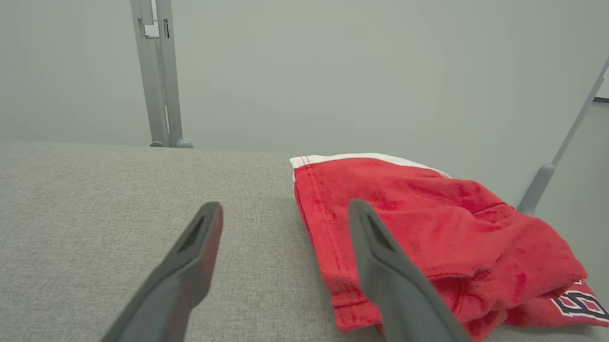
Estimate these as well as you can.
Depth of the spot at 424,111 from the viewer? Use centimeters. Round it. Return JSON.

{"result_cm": 72}

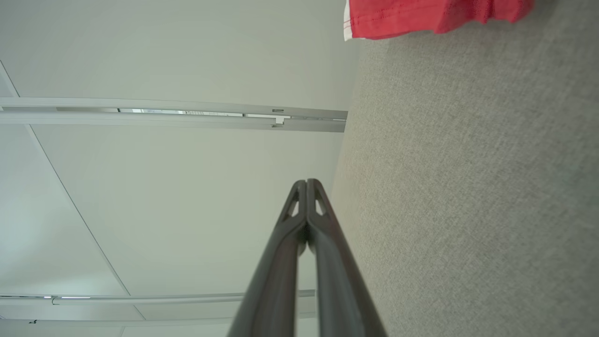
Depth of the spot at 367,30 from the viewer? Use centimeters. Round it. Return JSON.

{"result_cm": 20}

